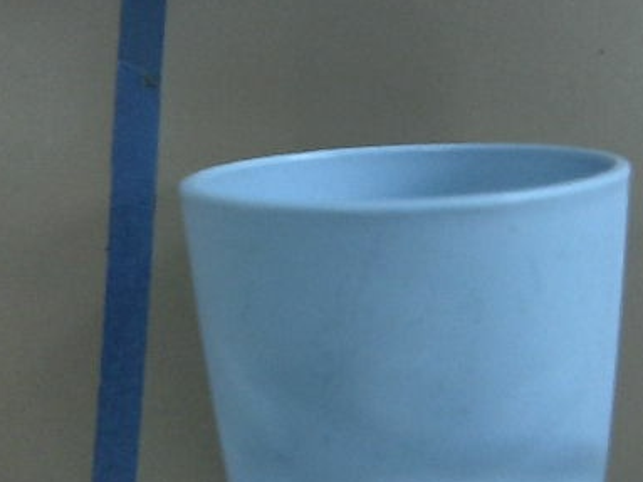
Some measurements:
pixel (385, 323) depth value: 15 cm
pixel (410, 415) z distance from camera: 15 cm
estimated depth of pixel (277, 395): 16 cm
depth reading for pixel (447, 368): 15 cm
